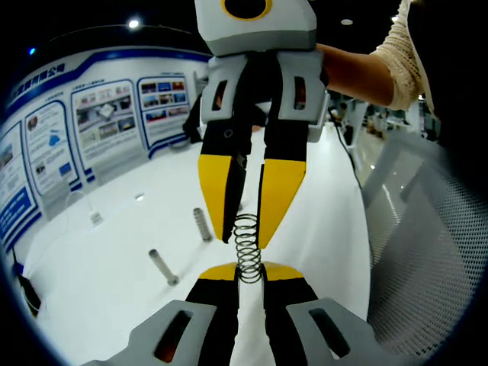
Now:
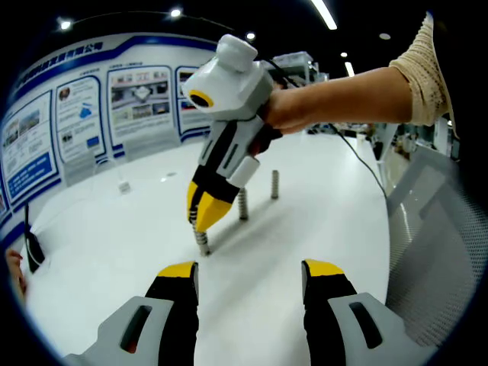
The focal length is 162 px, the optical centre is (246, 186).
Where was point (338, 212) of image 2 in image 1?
[308, 215]
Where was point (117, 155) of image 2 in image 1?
[89, 180]
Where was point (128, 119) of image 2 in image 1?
[96, 140]
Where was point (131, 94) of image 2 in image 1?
[96, 113]
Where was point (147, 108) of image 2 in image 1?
[113, 126]
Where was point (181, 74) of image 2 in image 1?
[143, 86]
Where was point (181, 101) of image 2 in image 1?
[146, 114]
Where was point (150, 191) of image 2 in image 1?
[119, 219]
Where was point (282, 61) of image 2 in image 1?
hidden
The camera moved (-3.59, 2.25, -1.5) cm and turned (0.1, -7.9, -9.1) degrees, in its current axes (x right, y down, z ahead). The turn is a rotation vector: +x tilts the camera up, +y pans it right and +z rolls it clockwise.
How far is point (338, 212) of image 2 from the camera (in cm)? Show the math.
Match in image 1: (308, 215)
Lens distortion: too large to triangulate
Depth by eye ≈ 26.1 cm
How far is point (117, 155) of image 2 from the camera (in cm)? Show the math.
Match in image 1: (89, 180)
Lens distortion: too large to triangulate
Depth by eye ≈ 152.0 cm
